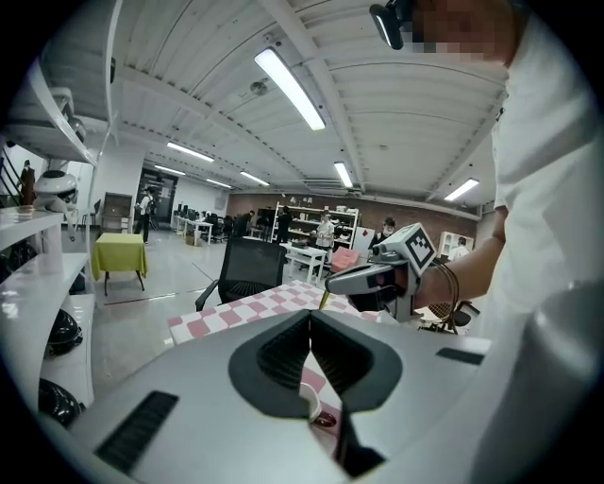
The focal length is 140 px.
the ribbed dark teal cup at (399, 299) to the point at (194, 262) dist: Ribbed dark teal cup not visible.
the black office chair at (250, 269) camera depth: 107 centimeters.
